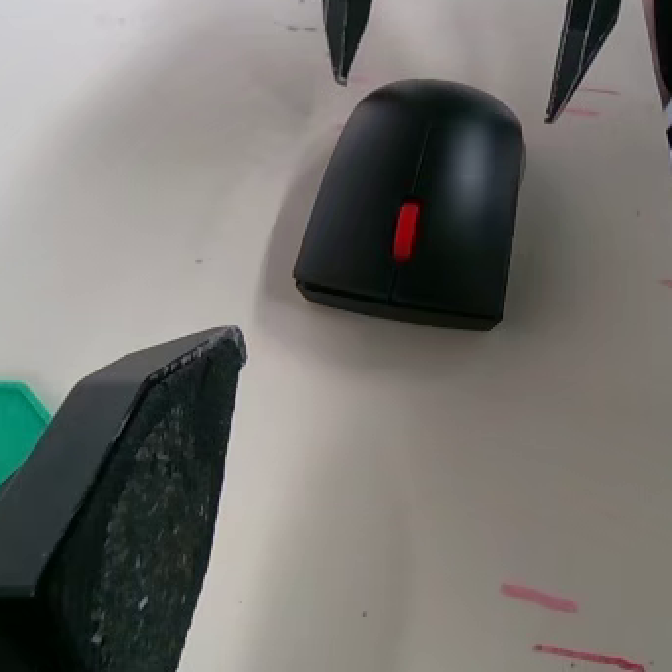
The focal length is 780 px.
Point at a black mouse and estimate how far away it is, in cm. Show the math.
Location: (412, 225)
Endpoints: (322, 184), (515, 216)
Size in pixels = √((515 − 322)² + (216 − 184)²) = 196 px
True size ≈ 5.8 cm
Depth = focal length × true size ÷ size in pixels = 780 × 5.8 ÷ 196 = 23.1 cm
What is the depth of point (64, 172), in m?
0.26
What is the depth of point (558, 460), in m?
0.19
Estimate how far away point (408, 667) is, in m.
0.15
